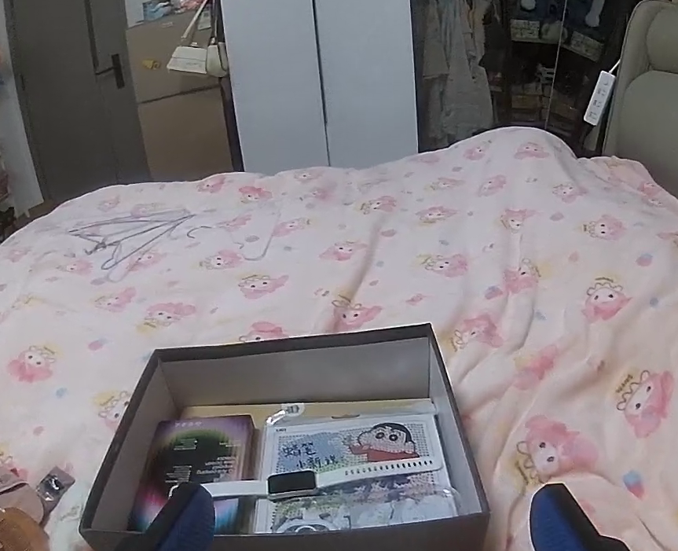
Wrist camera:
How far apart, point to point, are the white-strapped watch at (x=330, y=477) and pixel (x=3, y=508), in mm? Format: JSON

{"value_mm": 357}

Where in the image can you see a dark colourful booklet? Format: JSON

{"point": [196, 461]}

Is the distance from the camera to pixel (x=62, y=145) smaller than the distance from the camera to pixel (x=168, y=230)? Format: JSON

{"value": false}

